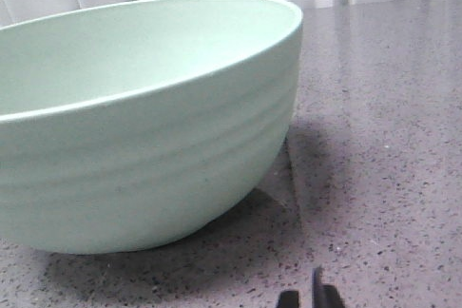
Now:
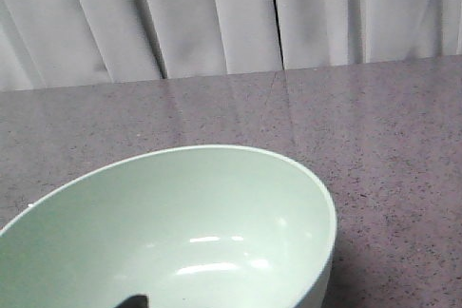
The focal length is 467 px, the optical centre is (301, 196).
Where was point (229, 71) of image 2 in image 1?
hidden
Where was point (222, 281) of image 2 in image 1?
hidden
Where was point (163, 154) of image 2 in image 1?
[118, 7]
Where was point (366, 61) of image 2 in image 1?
[352, 3]
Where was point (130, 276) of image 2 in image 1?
hidden
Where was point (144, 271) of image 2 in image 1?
hidden
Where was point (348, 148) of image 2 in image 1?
[331, 61]
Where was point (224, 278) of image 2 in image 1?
hidden
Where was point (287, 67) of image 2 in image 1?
hidden
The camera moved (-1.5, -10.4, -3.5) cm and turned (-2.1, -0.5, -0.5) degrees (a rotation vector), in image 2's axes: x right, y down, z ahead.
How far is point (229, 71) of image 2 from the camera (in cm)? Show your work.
In image 1: hidden, so can't triangulate
Estimated depth ≈ 74.7 cm
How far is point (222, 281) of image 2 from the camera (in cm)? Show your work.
In image 1: hidden, so can't triangulate
Estimated depth ≈ 34.5 cm
